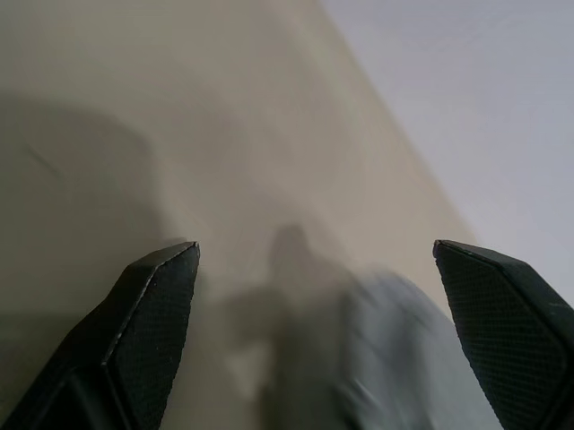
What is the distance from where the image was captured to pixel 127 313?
6.3cm

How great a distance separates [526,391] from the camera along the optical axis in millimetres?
66

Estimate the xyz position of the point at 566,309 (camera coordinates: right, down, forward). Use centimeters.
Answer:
(5.1, 1.7, 6.3)

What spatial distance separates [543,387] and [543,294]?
0.055 feet

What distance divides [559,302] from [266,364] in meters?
0.08

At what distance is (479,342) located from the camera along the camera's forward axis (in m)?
0.08

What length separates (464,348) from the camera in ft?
0.30

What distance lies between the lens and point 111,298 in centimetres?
6.7

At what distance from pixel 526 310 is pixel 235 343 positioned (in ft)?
0.26

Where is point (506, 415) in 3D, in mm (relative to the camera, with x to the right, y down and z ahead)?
(45, 41, 71)

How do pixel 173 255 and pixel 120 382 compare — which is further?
pixel 173 255

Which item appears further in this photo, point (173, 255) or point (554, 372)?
point (173, 255)

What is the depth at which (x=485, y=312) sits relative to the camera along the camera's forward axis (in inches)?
3.04

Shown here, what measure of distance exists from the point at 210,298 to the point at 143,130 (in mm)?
56

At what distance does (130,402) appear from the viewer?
62mm

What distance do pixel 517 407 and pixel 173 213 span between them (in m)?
0.10

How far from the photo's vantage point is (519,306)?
65 millimetres

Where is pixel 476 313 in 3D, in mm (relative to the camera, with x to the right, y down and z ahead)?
(44, 23, 81)

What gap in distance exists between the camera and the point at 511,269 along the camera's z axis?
74mm
